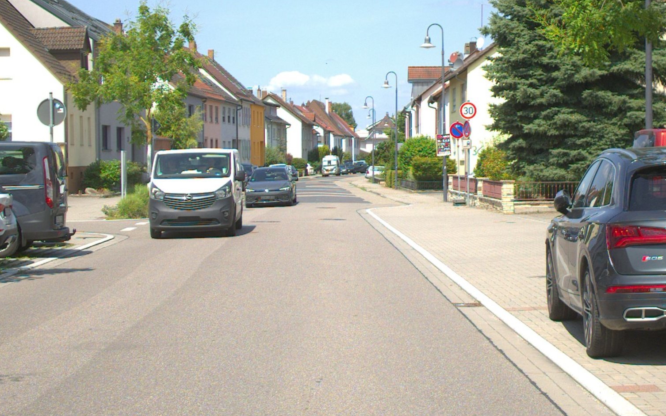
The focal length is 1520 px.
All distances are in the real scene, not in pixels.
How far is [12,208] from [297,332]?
408 inches

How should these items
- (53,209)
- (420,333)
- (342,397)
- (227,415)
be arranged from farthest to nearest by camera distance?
(53,209), (420,333), (342,397), (227,415)

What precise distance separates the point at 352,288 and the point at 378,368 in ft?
24.5

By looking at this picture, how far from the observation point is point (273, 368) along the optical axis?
1136 cm

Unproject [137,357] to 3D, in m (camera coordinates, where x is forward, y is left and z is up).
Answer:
(12.01, 1.55, -1.17)

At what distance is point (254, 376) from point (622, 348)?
282cm

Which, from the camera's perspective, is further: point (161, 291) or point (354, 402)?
point (161, 291)

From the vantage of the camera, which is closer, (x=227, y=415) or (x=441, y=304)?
(x=227, y=415)

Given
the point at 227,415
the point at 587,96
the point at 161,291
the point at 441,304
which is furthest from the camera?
the point at 587,96

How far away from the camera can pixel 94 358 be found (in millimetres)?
12049

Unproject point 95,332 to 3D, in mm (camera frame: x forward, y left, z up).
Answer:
(13935, 2177, -1135)

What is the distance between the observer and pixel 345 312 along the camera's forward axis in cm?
1583

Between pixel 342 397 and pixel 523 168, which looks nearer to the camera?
pixel 342 397

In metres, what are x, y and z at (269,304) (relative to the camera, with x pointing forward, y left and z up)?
(16.48, 0.69, -1.05)

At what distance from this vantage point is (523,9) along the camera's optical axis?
46521 mm

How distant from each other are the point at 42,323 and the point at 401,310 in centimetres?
375

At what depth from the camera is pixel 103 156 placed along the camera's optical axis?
247 feet

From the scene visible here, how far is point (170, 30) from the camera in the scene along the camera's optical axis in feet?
161

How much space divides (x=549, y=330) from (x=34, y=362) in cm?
477

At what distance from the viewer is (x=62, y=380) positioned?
425 inches

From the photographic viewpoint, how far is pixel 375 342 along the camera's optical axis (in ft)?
43.3

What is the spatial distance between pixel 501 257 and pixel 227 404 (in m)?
15.3

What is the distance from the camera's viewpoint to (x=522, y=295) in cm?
1759
